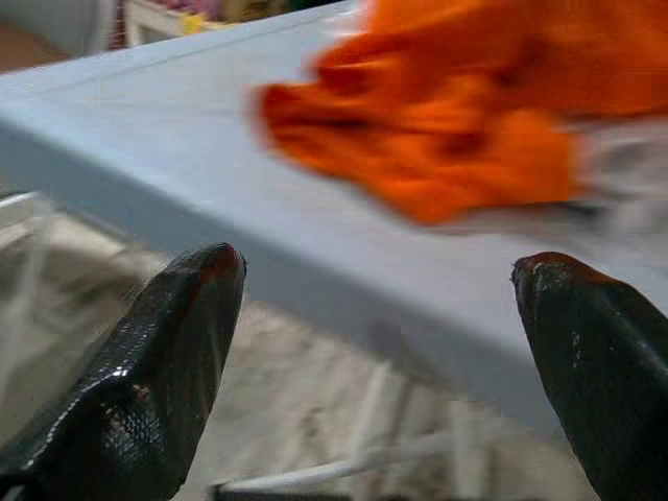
(1) Estimate the distance between the camera and the blurred crumpled orange cloth seen at (459, 115).
Solution: 7.7 inches
(2) 5 inches — is the pale blue flat table seen at (157, 137) closer than that to the camera?
Solution: no
(3) Which is the more distant of the spot at (267, 444) and the spot at (157, 323)?
Solution: the spot at (267, 444)
